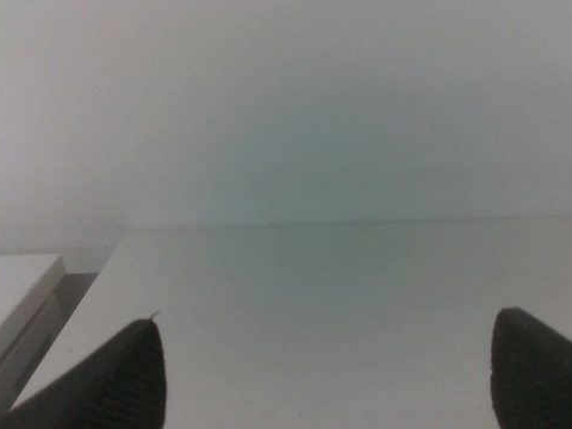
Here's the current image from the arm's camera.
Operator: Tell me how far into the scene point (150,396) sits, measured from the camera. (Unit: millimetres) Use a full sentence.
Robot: The z-distance from the camera to point (150,396) is 110 millimetres.
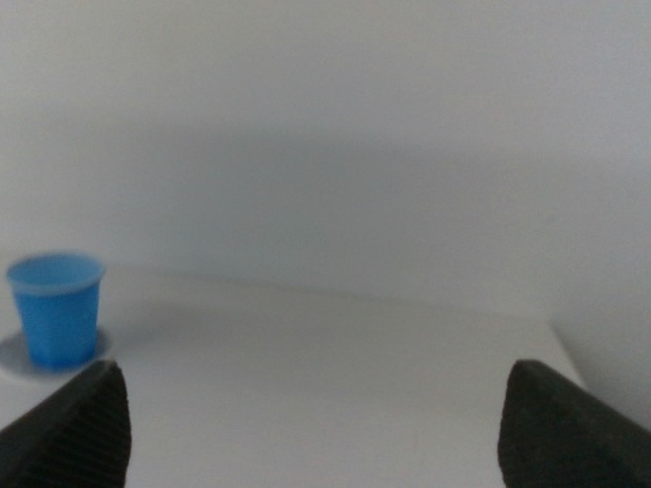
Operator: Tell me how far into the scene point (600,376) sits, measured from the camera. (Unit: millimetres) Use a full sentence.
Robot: The z-distance from the camera to point (600,376) is 669 millimetres.
